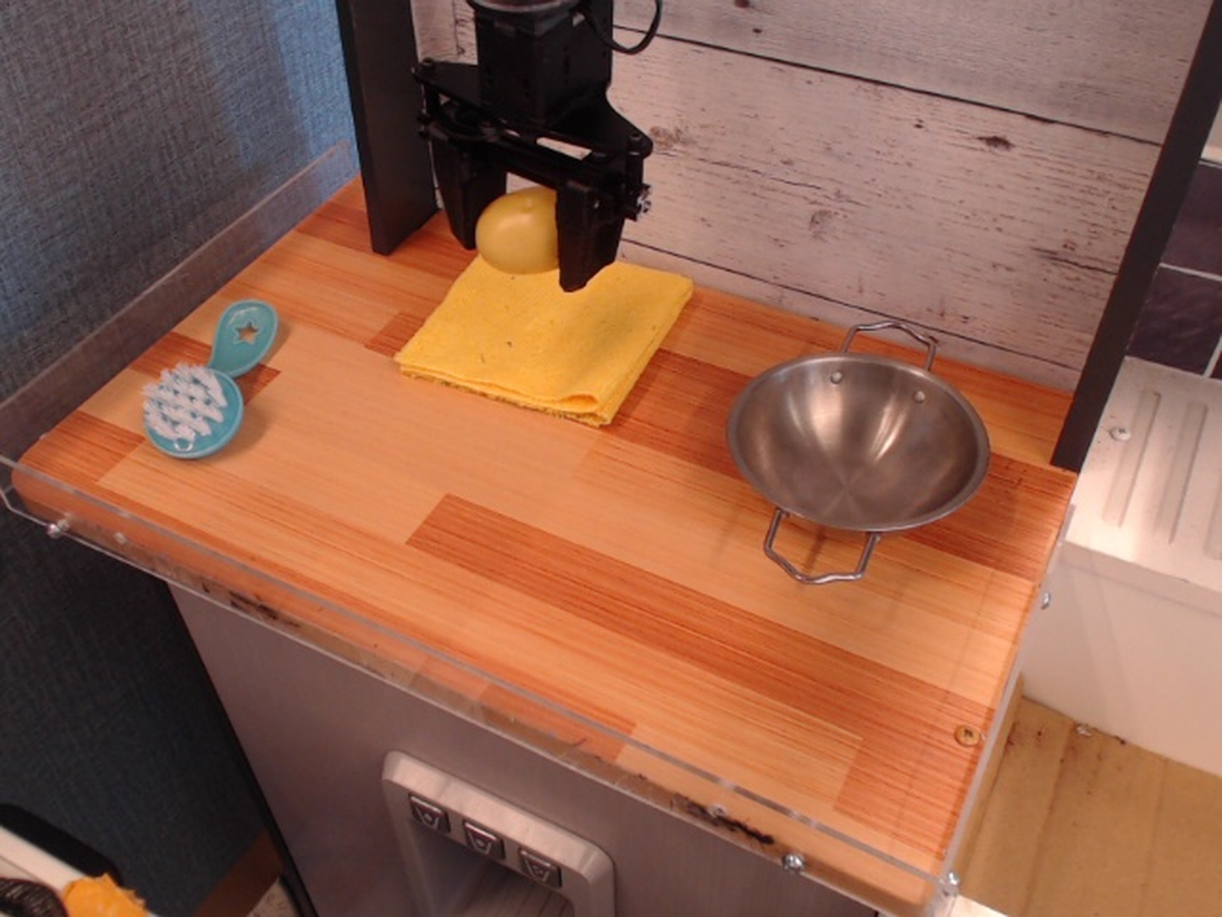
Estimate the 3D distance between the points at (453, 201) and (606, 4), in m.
0.096
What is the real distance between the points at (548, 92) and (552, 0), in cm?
3.3
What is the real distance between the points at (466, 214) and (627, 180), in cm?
7.9
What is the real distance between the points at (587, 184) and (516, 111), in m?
0.035
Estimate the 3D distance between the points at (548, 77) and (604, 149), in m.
0.031
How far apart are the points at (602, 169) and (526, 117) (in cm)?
3.2
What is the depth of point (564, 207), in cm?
42.0
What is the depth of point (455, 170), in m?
0.442
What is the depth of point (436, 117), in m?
0.447
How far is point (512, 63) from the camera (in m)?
0.396
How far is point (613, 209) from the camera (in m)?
0.419
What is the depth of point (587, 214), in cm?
41.6
